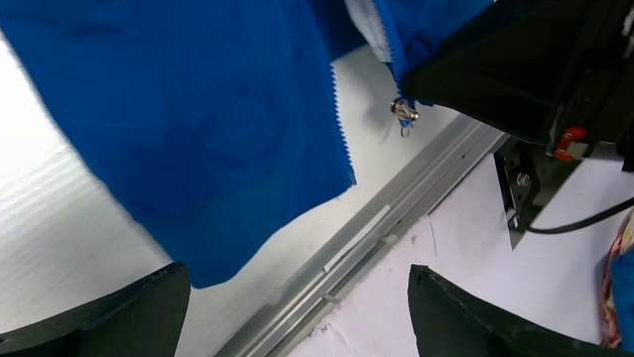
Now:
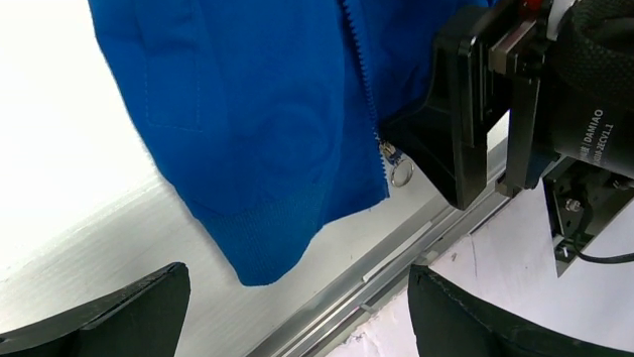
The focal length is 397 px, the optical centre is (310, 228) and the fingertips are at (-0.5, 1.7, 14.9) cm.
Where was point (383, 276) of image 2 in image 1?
[344, 264]
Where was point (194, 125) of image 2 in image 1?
[124, 120]
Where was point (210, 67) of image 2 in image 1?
[138, 54]
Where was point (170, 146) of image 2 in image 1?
[99, 145]
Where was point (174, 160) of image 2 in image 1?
[105, 160]
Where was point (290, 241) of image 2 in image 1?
[246, 236]
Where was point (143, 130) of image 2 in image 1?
[66, 128]
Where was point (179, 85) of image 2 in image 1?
[104, 74]
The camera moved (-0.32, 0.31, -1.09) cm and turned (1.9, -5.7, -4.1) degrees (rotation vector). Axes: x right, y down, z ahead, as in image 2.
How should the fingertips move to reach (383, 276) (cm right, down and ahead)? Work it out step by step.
In image 1: (344, 264)
Lens distortion: small
With the camera's turn undone = (344, 264) rotated by (-1.9, 5.7, 4.1) degrees = (381, 282)
Parallax in y = 282 − 276 = 6 px, too small to triangulate
Estimated depth ≈ 29.7 cm
Right of the camera = (x − centre x) × depth ÷ focal length = (383 − 310) × 29.7 ÷ 397 = 5.5 cm
Down from the camera = (y − centre y) × depth ÷ focal length = (276 − 228) × 29.7 ÷ 397 = 3.6 cm
Offset = (right, down, depth) − fingertips = (5.5, 3.6, 29.7) − (-0.5, 1.7, 14.9) = (6.0, 1.9, 14.8) cm
Would closing now pinch that exact spot? no
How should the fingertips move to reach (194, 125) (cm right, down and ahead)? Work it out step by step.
In image 1: (124, 120)
Lens distortion: small, but the shift is too small to rely on once the turn is undone
Estimated depth ≈ 18.9 cm
Right of the camera = (x − centre x) × depth ÷ focal length = (194 − 310) × 18.9 ÷ 397 = -5.5 cm
Down from the camera = (y − centre y) × depth ÷ focal length = (125 − 228) × 18.9 ÷ 397 = -4.9 cm
Offset = (right, down, depth) − fingertips = (-5.5, -4.9, 18.9) − (-0.5, 1.7, 14.9) = (-5.0, -6.6, 4.0) cm
Would closing now pinch that exact spot? no
